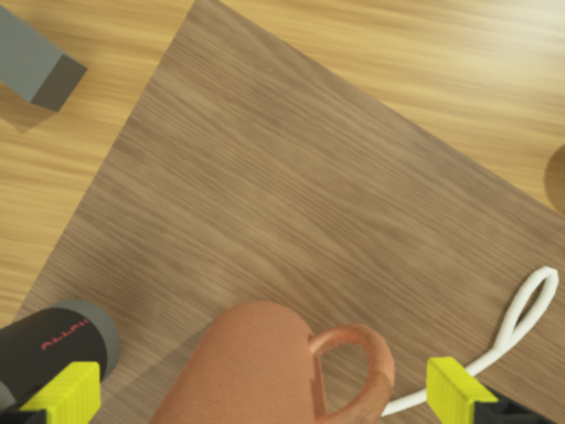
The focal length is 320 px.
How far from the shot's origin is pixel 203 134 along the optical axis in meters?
0.201

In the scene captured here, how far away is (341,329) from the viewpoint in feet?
0.563

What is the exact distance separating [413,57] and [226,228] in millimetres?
153

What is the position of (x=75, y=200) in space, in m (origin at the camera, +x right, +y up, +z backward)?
(-0.133, 0.007, -0.207)

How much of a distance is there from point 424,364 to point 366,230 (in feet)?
0.306

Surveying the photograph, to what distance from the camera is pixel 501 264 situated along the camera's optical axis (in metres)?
0.198

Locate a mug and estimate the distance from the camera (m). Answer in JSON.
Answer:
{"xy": [273, 372], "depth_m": 0.129}

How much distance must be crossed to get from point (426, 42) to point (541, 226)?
0.430ft

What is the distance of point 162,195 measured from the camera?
0.205 meters

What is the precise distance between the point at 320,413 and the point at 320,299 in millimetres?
80

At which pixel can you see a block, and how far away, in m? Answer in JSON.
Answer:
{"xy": [35, 63], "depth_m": 0.181}

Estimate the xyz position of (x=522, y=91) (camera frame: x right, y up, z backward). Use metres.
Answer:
(0.143, 0.072, -0.192)

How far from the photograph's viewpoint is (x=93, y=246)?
8.21 inches

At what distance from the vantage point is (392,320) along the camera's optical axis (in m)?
0.203

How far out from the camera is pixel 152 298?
0.209 metres

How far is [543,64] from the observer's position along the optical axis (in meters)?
0.190
